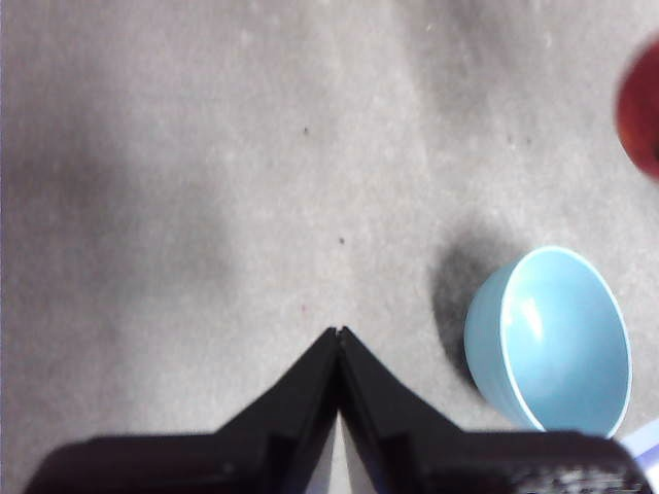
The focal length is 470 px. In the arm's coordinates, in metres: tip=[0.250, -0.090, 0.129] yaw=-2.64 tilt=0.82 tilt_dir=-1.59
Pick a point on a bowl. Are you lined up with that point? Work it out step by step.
Bowl: at (550, 346)
Going straight down, the gripper lands at: (225, 370)
Gap right in the picture ~ 0.235 m
Gap up in the picture ~ 0.023 m
Picture right, in the arm's axes = (cos(yaw), sin(yaw)) = (cos(-2.64), sin(-2.64)) = (-0.877, -0.481)
Picture up, in the arm's axes = (-sin(yaw), cos(yaw)) = (0.481, -0.877)
Move = gap right * picture right + gap up * picture up = 0.235 * (-0.877, -0.481) + 0.023 * (0.481, -0.877) = (-0.195, -0.133) m
Goal = tip + move = (0.250, -0.090) + (-0.195, -0.133) = (0.055, -0.223) m
Distance to move = sqrt((-0.195)**2 + (-0.133)**2) = 0.236 m
Lined up (within 0.02 m)? 0.236 >= 0.02, so no
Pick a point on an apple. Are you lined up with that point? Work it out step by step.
Apple: at (643, 108)
Going straight down, the gripper lands at: (225, 370)
Gap right in the picture ~ 0.153 m
Gap up in the picture ~ 0.115 m
Picture right, in the arm's axes = (cos(yaw), sin(yaw)) = (cos(-2.64), sin(-2.64)) = (-0.877, -0.481)
Picture up, in the arm's axes = (-sin(yaw), cos(yaw)) = (0.481, -0.877)
Move = gap right * picture right + gap up * picture up = 0.153 * (-0.877, -0.481) + 0.115 * (0.481, -0.877) = (-0.079, -0.174) m
Goal = tip + move = (0.250, -0.090) + (-0.079, -0.174) = (0.171, -0.264) m
Distance to move = sqrt((-0.079)**2 + (-0.174)**2) = 0.191 m
Lined up (within 0.02 m)? 0.191 >= 0.02, so no
